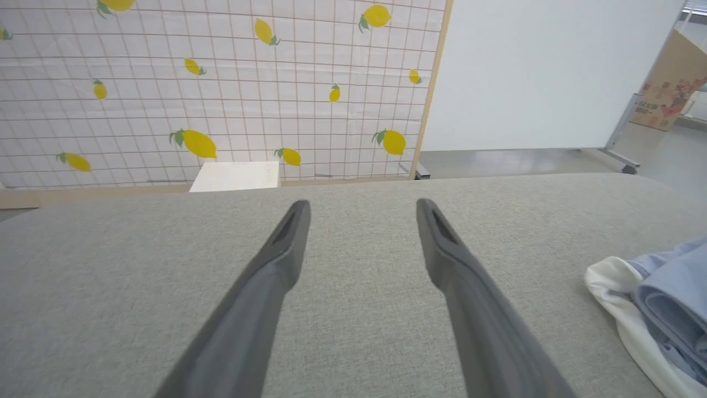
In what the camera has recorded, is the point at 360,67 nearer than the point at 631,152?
Yes

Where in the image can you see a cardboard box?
[668,83]

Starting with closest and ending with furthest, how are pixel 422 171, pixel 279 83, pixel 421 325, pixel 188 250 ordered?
pixel 421 325
pixel 188 250
pixel 279 83
pixel 422 171

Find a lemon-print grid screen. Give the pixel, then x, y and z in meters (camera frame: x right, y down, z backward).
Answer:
(221, 83), at (-0.343, -0.278, -0.705)

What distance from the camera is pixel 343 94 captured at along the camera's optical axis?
783 millimetres

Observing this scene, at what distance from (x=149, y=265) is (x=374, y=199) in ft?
0.82

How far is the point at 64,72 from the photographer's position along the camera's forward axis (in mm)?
616

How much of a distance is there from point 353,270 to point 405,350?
8.0cm

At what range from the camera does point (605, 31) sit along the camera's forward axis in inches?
39.76

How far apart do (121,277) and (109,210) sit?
0.437ft

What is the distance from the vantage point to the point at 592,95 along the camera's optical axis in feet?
3.84

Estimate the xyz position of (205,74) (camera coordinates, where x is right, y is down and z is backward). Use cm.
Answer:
(-37.7, -29.3, -68.7)

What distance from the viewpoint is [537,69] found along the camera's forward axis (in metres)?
1.05

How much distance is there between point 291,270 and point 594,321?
0.27 m

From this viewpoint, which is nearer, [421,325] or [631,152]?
[421,325]

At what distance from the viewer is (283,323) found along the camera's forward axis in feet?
0.66

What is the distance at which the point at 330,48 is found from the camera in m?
0.71

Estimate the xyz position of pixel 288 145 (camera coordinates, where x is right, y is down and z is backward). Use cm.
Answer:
(-19.7, -13.6, -83.9)

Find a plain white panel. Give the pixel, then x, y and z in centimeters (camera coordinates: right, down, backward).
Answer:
(552, 72), at (81.7, -47.1, -106.8)

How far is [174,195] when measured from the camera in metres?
0.35
